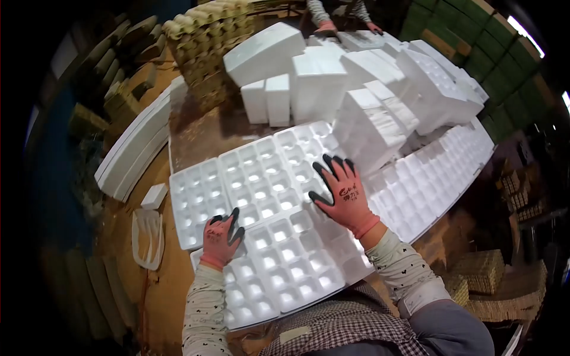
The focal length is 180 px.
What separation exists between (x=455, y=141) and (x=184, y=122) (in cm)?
124.1

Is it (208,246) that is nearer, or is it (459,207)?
(208,246)

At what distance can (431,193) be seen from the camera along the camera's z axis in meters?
0.523

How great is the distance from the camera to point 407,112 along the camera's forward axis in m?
0.406

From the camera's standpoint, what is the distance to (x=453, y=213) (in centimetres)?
153.1

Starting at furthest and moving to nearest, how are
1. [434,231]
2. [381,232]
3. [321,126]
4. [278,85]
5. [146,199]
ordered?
[434,231] → [146,199] → [321,126] → [278,85] → [381,232]

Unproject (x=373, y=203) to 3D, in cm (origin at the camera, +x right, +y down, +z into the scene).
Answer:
(20.0, 6.0, 49.3)

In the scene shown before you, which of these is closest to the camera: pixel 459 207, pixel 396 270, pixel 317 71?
pixel 396 270

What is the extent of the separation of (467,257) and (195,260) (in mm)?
2296

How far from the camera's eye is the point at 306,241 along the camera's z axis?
516 mm

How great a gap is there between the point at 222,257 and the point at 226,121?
1.702 feet

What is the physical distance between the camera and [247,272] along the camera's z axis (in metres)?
0.455

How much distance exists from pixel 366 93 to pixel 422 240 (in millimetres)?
1608

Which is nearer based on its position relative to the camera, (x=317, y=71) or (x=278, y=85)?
(x=317, y=71)

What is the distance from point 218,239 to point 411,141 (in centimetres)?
77.4

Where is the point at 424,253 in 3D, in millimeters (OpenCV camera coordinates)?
(1140, 665, 1351)

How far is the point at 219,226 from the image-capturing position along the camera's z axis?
0.408 metres

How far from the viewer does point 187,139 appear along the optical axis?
61.2cm

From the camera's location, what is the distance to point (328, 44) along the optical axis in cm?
62.1

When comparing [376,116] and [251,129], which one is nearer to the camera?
[376,116]

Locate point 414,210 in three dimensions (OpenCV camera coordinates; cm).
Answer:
(34.7, 8.8, 49.4)

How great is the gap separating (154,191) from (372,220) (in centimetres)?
158.5

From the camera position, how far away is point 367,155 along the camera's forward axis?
46.5cm
